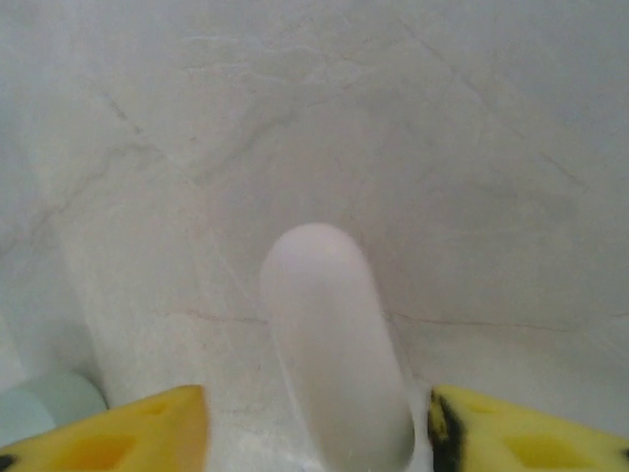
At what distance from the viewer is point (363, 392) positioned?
0.326 ft

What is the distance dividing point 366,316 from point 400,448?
0.031 metres

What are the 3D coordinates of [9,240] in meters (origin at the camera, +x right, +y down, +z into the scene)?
(-0.129, 0.002, 0.181)

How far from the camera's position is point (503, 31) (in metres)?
0.108

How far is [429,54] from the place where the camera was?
11.5cm

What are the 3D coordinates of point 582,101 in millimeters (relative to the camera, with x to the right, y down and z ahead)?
(63, -32, 102)

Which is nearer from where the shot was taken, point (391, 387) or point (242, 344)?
point (391, 387)

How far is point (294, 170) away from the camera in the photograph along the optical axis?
13.0 cm

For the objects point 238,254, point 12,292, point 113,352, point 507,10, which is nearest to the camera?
point 507,10

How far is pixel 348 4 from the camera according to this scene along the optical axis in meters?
0.122

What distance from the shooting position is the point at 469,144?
0.112m

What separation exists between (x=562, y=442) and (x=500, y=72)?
84 millimetres

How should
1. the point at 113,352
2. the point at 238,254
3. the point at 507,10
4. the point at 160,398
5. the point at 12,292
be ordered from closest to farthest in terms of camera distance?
the point at 160,398
the point at 507,10
the point at 238,254
the point at 113,352
the point at 12,292

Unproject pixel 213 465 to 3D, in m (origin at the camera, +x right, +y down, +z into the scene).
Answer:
(-0.035, 0.079, 0.147)

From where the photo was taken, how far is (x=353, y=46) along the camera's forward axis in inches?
4.81

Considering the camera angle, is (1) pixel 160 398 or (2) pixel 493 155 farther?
(2) pixel 493 155

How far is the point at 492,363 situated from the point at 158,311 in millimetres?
110

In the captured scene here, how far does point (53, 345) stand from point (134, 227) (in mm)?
66

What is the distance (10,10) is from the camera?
17.3cm

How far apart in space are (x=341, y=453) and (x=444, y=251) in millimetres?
57

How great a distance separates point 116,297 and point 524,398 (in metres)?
0.138

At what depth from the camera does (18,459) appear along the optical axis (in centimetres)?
6.1

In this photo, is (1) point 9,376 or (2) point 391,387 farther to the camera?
(1) point 9,376
